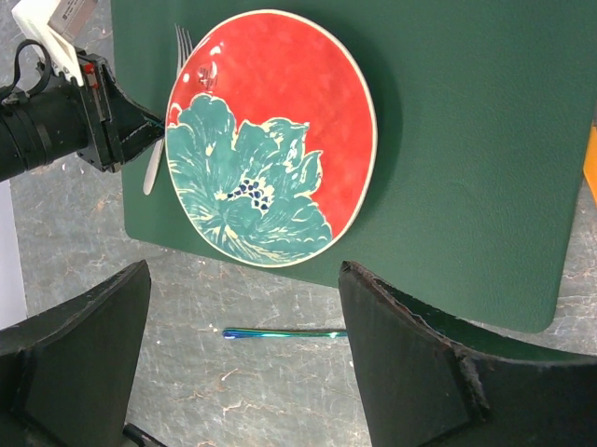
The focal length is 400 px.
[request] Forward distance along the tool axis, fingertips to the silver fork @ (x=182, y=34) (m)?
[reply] 0.331
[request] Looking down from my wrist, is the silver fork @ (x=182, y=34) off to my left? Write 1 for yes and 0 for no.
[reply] 1
